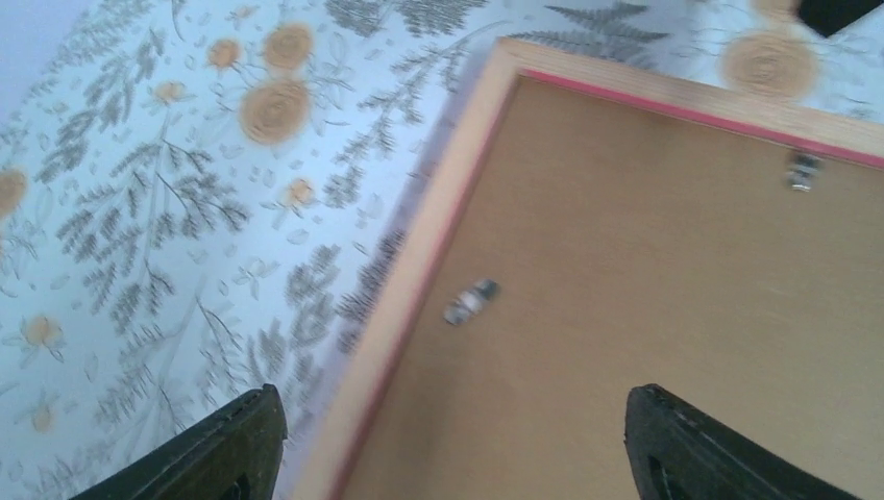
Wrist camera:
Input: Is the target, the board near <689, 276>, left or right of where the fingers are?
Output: right
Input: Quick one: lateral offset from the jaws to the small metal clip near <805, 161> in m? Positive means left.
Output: -0.138
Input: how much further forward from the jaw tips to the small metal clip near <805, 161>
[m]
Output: 0.103
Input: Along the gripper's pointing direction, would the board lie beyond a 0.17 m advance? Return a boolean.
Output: false
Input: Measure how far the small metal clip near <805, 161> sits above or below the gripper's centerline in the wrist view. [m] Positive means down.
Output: -0.028
